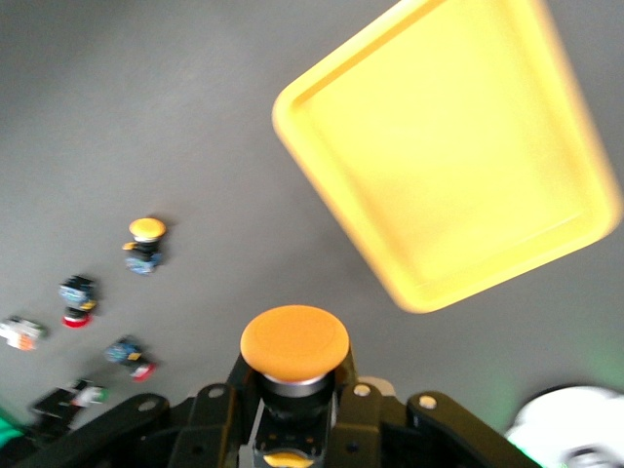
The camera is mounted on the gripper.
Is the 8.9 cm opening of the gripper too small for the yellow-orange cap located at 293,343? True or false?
False.
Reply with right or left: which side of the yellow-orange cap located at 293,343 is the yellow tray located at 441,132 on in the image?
Right.
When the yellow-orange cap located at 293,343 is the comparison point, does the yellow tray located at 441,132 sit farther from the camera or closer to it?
Farther.
